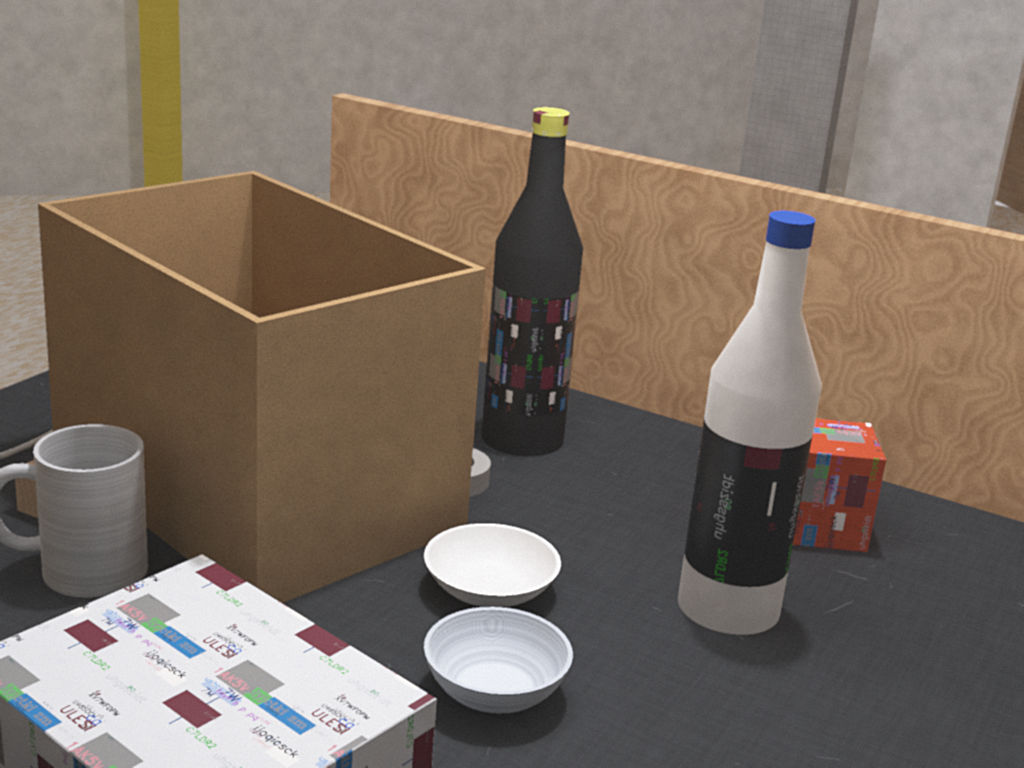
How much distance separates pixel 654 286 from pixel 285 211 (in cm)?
46.9

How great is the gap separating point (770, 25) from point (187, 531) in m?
1.969

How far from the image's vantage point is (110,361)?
41.01 inches

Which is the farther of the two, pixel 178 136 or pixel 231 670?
pixel 178 136

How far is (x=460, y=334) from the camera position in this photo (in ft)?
3.327

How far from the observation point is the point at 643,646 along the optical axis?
3.166 ft

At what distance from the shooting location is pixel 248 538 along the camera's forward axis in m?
0.950

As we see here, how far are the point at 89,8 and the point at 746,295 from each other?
10.925 feet

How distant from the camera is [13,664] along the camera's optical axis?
2.623ft

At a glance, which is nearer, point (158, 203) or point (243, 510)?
point (243, 510)

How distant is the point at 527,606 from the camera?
1.000m

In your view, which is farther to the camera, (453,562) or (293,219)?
(293,219)

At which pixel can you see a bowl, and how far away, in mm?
[492,564], 1041 mm

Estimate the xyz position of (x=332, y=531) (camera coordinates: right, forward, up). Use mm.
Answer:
(-130, 991, -107)

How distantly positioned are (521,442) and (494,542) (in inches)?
7.21

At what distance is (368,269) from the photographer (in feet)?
3.618

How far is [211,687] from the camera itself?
2.605 feet

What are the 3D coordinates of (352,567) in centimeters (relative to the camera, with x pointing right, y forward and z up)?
(-11.9, 101.9, -13.6)
